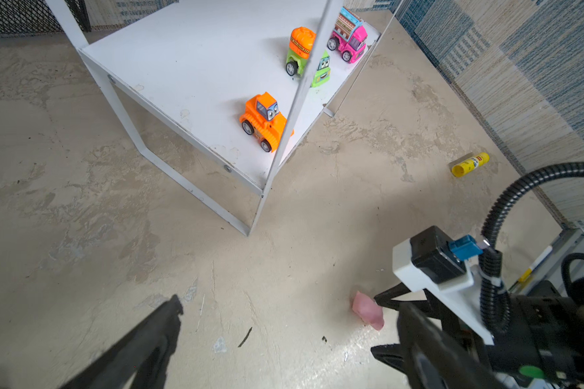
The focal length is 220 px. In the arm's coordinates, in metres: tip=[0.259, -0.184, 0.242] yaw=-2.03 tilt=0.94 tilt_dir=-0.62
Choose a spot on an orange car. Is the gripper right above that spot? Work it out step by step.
Orange car: pixel (264, 122)
Going straight down, the gripper lands at: (249, 310)
Error right in the picture ~ -0.010 m, ignoring height (the point only appears right of the landing spot because of the viewpoint)
Error up in the picture ~ 0.131 m
Picture right, in the arm's axes = (cos(yaw), sin(yaw)) = (cos(-2.03), sin(-2.03)) = (-0.443, -0.896)
Picture up, in the arm's axes = (-sin(yaw), cos(yaw)) = (0.896, -0.443)
Move = error right * picture right + error up * picture up = -0.010 * (-0.443, -0.896) + 0.131 * (0.896, -0.443) = (0.122, -0.049) m
Goal = tip + move = (0.259, -0.184) + (0.122, -0.049) = (0.381, -0.233) m
Length of the move = sqrt(0.122**2 + (-0.049)**2) = 0.131 m
Lined up (within 0.02 m)? 0.131 >= 0.02, so no
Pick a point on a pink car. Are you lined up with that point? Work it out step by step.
Pink car: pixel (350, 38)
Going straight down, the gripper lands at: (249, 310)
Error right in the picture ~ 0.083 m
Error up in the picture ~ 0.262 m
Picture right, in the arm's axes = (cos(yaw), sin(yaw)) = (cos(-2.03), sin(-2.03)) = (-0.443, -0.896)
Picture up, in the arm's axes = (-sin(yaw), cos(yaw)) = (0.896, -0.443)
Move = error right * picture right + error up * picture up = 0.083 * (-0.443, -0.896) + 0.262 * (0.896, -0.443) = (0.198, -0.190) m
Goal = tip + move = (0.259, -0.184) + (0.198, -0.190) = (0.457, -0.374) m
Length of the move = sqrt(0.198**2 + (-0.190)**2) = 0.274 m
Lined up (within 0.02 m)? 0.274 >= 0.02, so no
